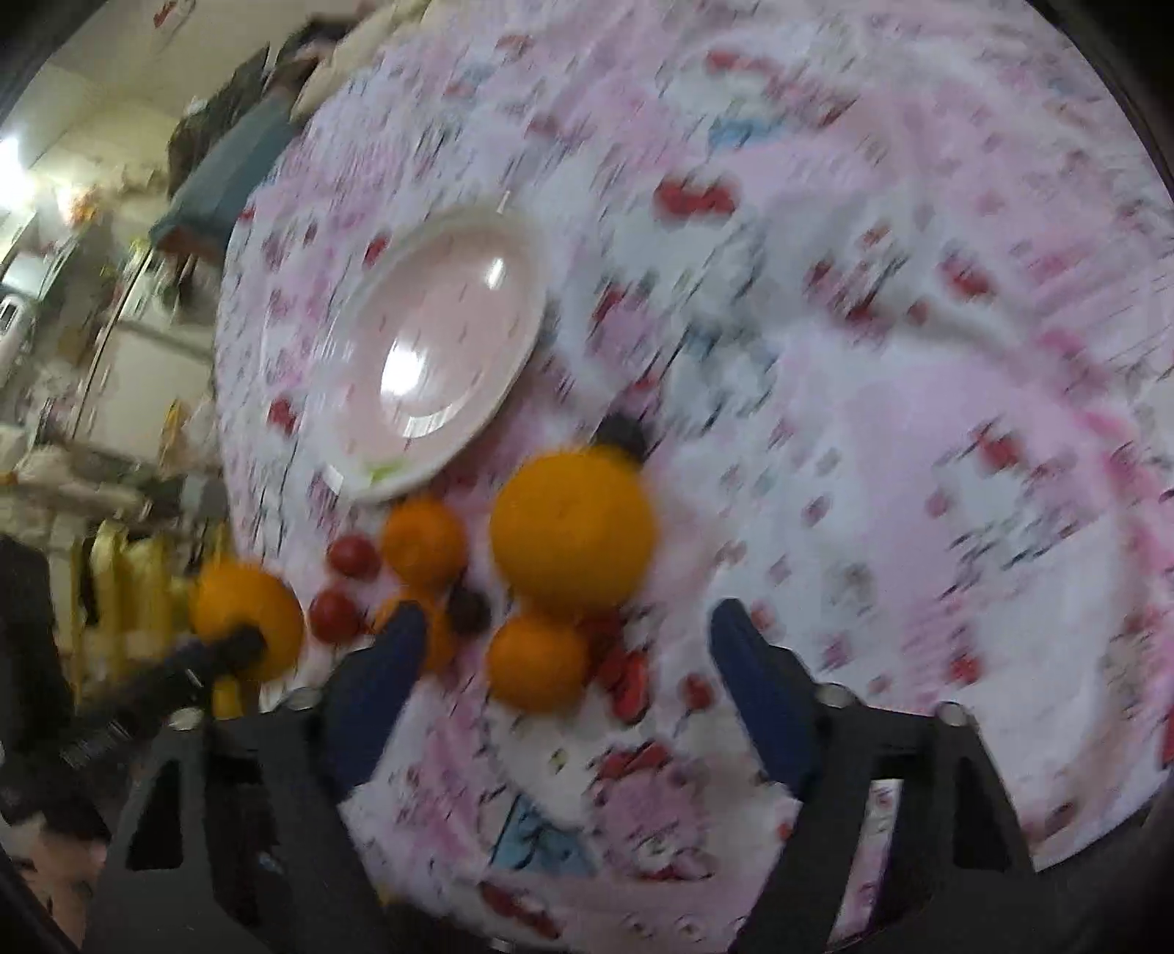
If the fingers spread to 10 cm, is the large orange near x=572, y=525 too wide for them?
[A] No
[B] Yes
A
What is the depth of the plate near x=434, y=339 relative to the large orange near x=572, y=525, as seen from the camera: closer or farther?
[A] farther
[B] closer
A
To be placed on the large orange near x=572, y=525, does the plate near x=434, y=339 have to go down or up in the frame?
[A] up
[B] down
B
